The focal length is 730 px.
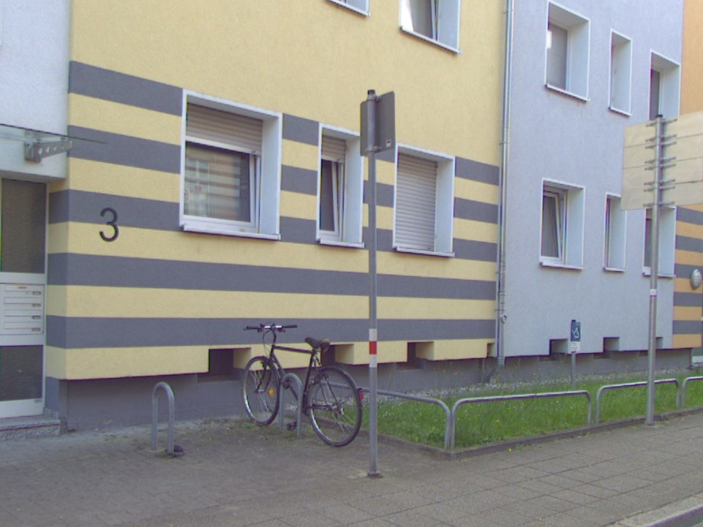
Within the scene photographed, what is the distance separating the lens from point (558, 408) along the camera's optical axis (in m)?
8.31

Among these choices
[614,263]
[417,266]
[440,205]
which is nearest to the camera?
[417,266]

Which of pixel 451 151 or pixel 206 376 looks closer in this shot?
pixel 206 376

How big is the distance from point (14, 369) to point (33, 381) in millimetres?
234

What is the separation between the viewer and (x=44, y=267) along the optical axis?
6.60 meters

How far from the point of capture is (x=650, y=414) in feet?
29.1

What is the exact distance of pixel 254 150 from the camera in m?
8.22

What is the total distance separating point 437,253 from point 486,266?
1.16 meters

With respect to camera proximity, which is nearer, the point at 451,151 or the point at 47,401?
the point at 47,401

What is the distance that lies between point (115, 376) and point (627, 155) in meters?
6.60

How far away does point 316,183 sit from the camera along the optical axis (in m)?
8.49

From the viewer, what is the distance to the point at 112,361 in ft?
21.8

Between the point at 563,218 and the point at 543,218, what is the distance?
34cm

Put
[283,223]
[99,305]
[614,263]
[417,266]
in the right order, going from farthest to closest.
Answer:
[614,263]
[417,266]
[283,223]
[99,305]

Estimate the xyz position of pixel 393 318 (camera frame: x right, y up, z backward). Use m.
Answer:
(0.52, -0.69, -9.47)

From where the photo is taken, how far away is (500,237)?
1119 cm

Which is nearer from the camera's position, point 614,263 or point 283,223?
point 283,223

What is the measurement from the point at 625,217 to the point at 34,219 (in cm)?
1074

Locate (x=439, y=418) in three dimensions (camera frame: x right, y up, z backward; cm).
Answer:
(86, -149, -725)

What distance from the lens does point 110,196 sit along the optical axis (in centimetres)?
665

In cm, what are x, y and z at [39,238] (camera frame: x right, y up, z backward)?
(-294, 23, -663)

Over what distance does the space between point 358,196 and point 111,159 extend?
3.38 metres

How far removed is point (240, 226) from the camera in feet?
26.7
